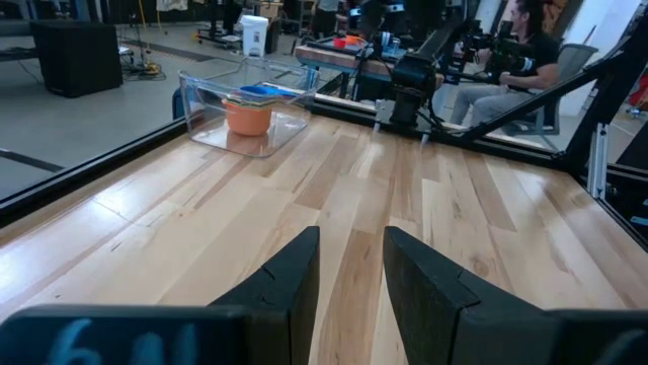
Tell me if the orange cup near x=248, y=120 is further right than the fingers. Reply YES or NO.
NO
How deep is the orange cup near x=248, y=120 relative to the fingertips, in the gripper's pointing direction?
around 16.5 inches
